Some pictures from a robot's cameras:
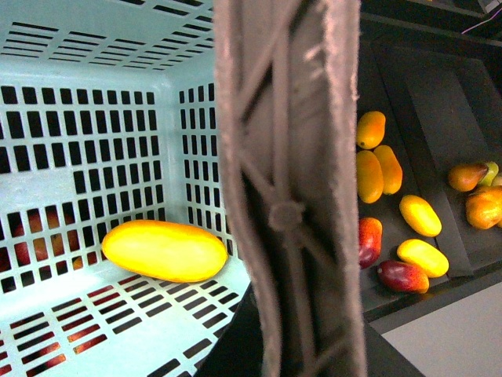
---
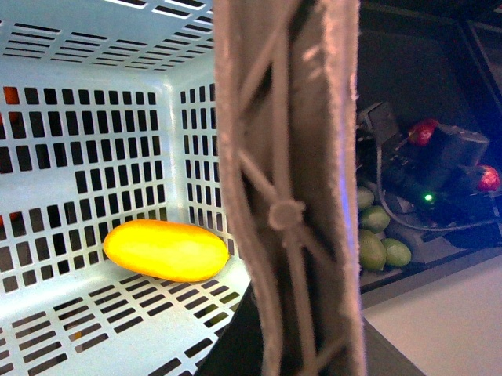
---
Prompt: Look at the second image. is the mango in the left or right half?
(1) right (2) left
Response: (2)

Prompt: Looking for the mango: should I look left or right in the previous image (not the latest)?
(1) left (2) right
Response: (2)

